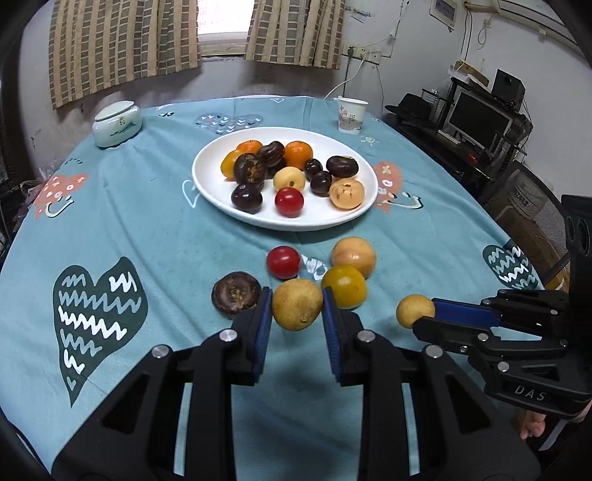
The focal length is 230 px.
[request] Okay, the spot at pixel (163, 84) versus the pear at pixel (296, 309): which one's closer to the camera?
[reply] The pear at pixel (296, 309).
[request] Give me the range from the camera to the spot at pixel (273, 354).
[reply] Approximately 16.2 cm.
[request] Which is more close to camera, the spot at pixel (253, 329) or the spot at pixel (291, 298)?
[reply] The spot at pixel (253, 329).
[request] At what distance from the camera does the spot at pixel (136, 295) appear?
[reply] Approximately 17.2 cm.
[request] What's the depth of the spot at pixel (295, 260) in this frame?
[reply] Approximately 20.4 cm.
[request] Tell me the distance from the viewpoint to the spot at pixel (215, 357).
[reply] Approximately 6.5 cm.
